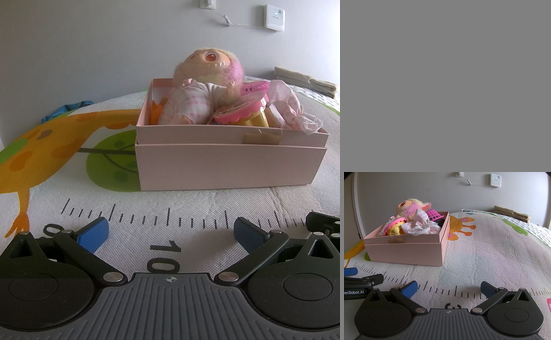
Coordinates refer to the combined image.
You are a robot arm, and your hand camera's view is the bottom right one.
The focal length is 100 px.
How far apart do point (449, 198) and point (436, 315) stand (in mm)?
1088

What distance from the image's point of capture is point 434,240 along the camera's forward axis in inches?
5.58

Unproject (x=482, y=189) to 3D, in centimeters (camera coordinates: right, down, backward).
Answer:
(35.7, -75.5, -79.5)

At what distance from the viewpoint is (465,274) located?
0.177 m

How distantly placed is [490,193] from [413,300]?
116.4cm

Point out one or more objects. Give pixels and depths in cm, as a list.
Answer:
- magenta basket [434,215]: 19.8 cm
- play mat [492,255]: 22.4 cm

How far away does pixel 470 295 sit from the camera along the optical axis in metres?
0.141

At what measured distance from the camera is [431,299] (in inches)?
5.32

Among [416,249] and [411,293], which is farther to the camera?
[416,249]

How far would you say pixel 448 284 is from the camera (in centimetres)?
16.0

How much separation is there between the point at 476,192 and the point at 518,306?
3.647ft

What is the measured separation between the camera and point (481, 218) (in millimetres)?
376

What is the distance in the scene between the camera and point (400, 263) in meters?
0.187

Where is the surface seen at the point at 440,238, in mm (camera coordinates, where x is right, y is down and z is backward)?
(-13, -31, -142)

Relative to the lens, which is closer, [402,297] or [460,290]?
[402,297]

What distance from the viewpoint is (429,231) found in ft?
0.492

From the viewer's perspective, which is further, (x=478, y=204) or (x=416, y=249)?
(x=478, y=204)

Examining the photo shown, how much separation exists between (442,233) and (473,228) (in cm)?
21.2
